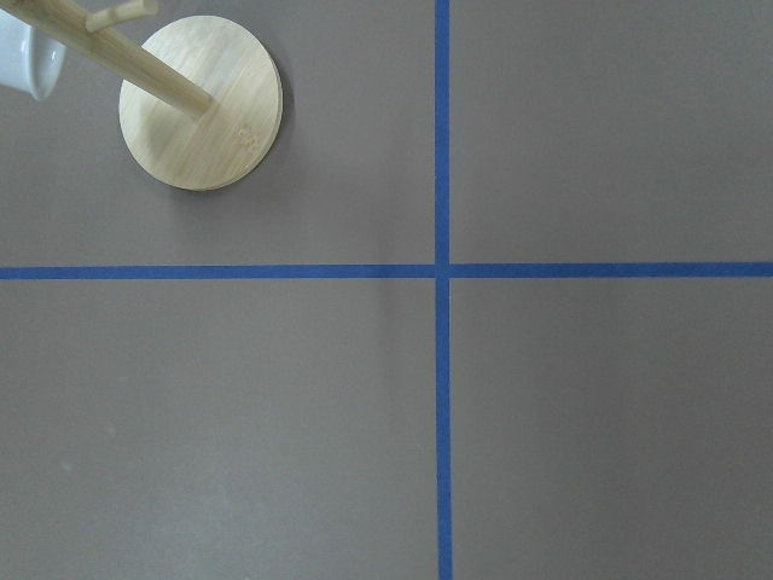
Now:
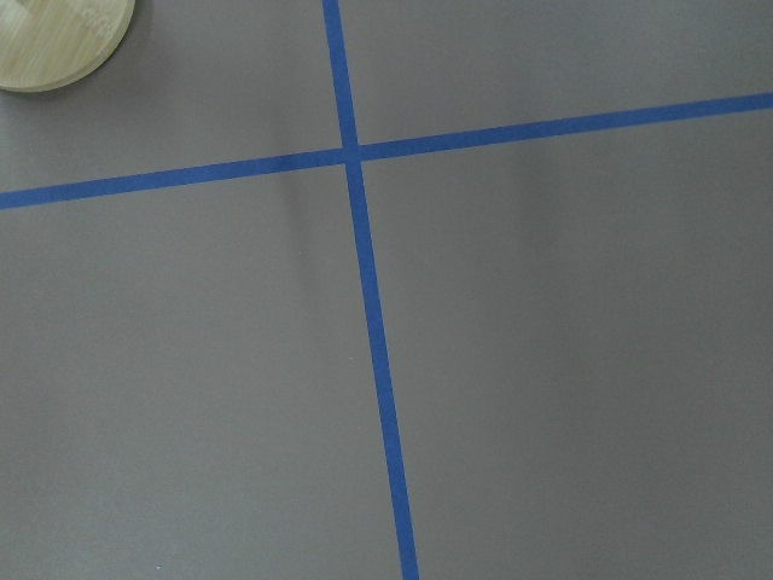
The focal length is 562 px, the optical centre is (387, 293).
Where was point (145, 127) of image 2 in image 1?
[277, 227]
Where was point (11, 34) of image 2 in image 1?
[183, 145]
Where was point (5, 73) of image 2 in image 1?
[175, 175]
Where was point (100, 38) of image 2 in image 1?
[250, 154]
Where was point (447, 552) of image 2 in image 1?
out of view
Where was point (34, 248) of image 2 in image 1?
[181, 314]
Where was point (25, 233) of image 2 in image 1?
[176, 302]
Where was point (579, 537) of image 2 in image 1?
out of view
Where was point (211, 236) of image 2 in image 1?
[318, 323]
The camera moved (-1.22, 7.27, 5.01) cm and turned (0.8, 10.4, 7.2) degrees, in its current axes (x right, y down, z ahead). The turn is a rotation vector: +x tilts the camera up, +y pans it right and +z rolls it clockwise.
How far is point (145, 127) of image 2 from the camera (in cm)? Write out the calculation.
In image 1: (277, 227)
Lens distortion: small
With the camera's turn undone = (277, 227) rotated by (-0.8, -10.4, -7.2) degrees = (159, 253)
Shift in y = 253 - 127 = 126 px
Pixels from centre = 253 - 293 = -40 px
Depth = (focal length × move down - pixels from centre × move ahead) / shift = (562 × 7.27 - (-40) × 5.01) / 126 = (4085.74 - (-200.4)) / 126 = 4286.14 / 126 = 34.0 cm
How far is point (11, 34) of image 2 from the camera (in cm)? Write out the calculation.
In image 1: (183, 145)
Lens distortion: small
With the camera's turn undone = (183, 145) rotated by (-0.8, -10.4, -7.2) degrees = (40, 176)
Shift in y = 176 - 34 = 142 px
Pixels from centre = 176 - 293 = -117 px
Depth = (focal length × move down - pixels from centre × move ahead) / shift = (562 × 7.27 - (-117) × 5.01) / 142 = (4085.74 - (-586.17)) / 142 = 4671.91 / 142 = 32.9 cm
